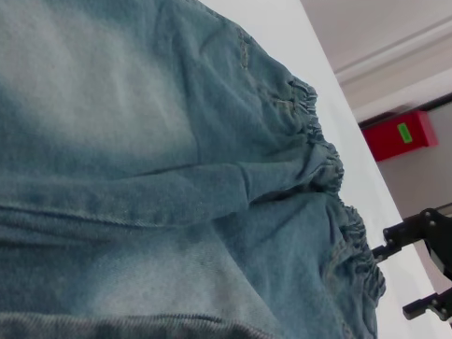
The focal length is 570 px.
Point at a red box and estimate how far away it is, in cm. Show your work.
Position in the image: (399, 136)
Endpoints: (394, 118), (404, 153)
Size in the image = √((404 − 394)² + (153 − 118)²) = 36 px
True size ≈ 15.7 cm
Depth = focal length × true size / size in the image = 570 × 15.7 / 36 = 248.6 cm
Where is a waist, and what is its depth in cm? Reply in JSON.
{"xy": [326, 171], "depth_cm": 49.7}
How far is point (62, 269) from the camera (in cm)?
23.8
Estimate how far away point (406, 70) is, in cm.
193.1
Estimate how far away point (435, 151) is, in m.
2.506
